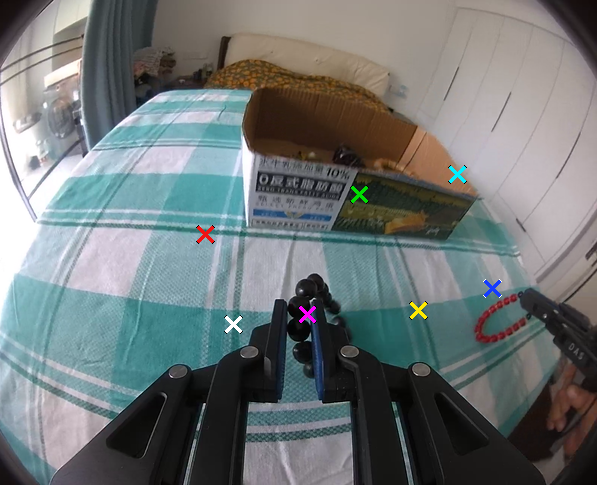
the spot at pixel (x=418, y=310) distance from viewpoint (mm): 203
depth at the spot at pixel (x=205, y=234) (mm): 208
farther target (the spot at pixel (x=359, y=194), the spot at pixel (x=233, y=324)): spot at pixel (x=359, y=194)
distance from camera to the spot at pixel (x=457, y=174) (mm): 276
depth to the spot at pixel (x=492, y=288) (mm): 252
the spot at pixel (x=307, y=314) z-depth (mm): 128
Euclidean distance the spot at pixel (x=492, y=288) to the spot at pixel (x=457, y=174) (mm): 179
